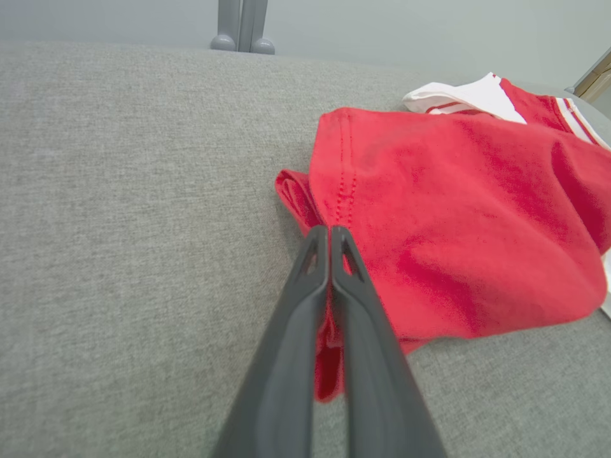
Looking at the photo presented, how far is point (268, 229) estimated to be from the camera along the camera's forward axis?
0.151m

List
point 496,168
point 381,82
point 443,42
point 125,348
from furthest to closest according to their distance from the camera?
point 443,42 > point 381,82 > point 496,168 > point 125,348

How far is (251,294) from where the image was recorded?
13.1 cm

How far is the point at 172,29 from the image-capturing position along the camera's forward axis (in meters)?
0.462

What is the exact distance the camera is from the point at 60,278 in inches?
4.60

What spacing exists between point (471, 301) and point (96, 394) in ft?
0.437

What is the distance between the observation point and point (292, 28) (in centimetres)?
51.0

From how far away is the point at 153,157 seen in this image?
0.159 m

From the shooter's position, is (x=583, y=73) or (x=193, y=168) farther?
(x=583, y=73)

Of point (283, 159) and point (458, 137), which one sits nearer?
point (458, 137)

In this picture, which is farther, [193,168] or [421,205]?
[193,168]

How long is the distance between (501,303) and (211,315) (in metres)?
0.110

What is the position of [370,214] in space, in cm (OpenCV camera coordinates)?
(2.6, -0.6, 12.5)

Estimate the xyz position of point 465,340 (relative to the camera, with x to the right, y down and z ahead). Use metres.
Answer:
(0.075, 0.052, 0.143)

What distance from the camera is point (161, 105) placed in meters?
0.183

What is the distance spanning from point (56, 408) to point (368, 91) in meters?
0.268

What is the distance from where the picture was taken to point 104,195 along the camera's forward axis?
14.0cm

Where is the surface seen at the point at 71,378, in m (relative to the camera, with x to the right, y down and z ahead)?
(-0.076, 0.049, 0.102)

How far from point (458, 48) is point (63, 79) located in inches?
28.32

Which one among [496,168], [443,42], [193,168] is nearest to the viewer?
[496,168]

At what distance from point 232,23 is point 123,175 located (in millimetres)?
446

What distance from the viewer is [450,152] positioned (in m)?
0.134

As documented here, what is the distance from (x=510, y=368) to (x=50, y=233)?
0.684 ft
